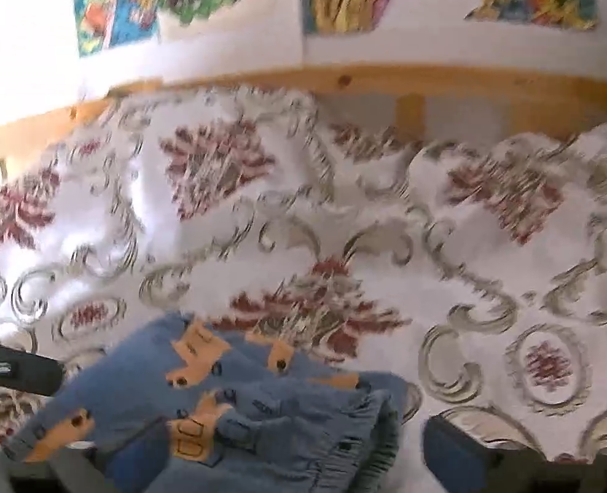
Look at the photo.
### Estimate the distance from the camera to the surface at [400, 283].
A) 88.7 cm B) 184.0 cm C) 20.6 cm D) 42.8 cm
D

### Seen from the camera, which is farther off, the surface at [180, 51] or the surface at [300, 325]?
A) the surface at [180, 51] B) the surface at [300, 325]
A

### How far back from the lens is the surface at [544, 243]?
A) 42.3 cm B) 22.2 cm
A

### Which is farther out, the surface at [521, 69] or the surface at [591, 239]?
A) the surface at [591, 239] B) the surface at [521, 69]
B

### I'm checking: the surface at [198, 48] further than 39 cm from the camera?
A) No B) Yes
B

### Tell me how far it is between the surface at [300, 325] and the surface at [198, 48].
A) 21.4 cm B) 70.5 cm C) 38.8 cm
B

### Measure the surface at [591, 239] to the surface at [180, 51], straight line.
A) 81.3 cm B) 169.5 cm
A

